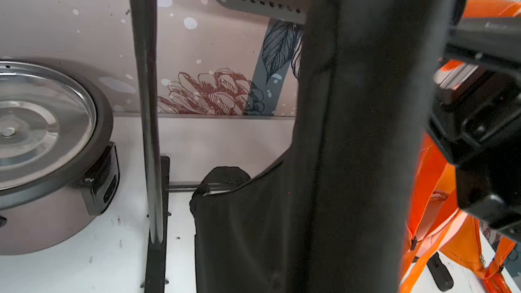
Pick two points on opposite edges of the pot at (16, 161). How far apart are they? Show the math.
Physical span ~ 23.1 cm
Edge pixels: (15, 61), (15, 253)
Apparent span = 253 - 61 = 192 px
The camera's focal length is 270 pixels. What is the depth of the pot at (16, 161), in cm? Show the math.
Distance = focal length * physical span / apparent span = 270 * 23.1 / 192 = 32.5 cm
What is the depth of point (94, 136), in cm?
33.2
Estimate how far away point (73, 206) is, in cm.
34.4
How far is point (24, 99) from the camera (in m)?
0.343
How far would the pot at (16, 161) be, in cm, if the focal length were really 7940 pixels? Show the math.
Distance = focal length * physical span / apparent span = 7940 * 23.1 / 192 = 955.3 cm
